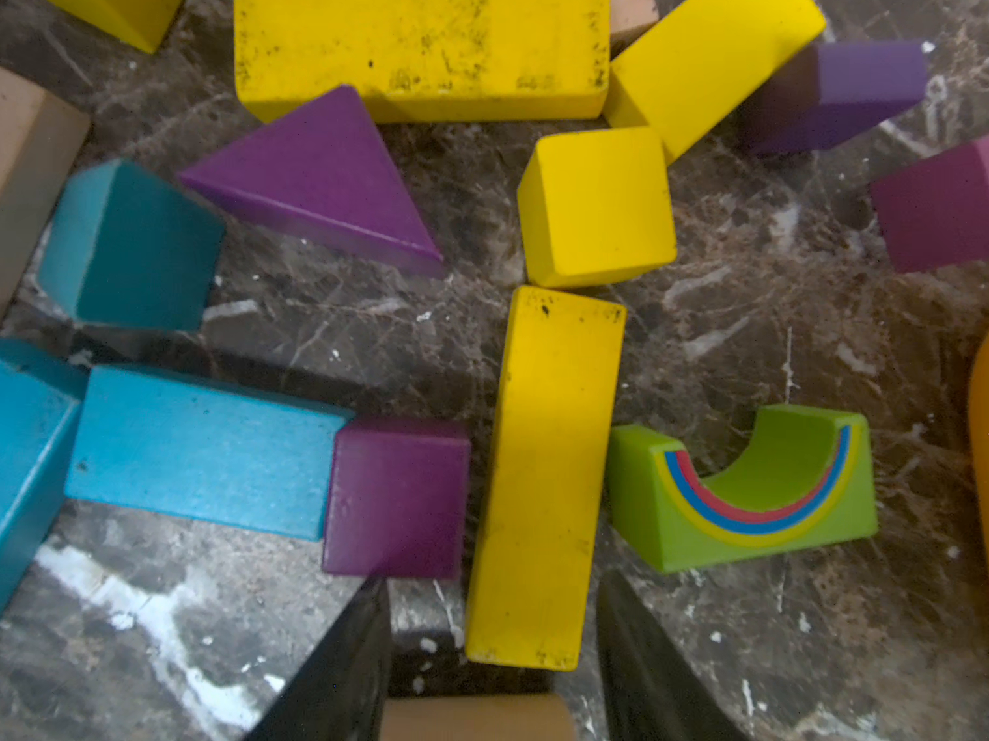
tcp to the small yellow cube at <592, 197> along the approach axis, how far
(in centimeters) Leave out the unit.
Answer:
4.1
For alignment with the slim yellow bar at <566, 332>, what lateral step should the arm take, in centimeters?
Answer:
right by 1.8
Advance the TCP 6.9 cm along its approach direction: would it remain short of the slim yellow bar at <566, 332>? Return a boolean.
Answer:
false
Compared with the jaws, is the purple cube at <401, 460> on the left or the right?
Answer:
left
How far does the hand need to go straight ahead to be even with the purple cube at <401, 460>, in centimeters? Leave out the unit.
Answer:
1.2
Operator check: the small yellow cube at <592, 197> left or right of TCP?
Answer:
right
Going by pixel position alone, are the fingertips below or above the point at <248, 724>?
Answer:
above
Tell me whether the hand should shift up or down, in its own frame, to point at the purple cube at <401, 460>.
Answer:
up
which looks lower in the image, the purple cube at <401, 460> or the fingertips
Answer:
the fingertips
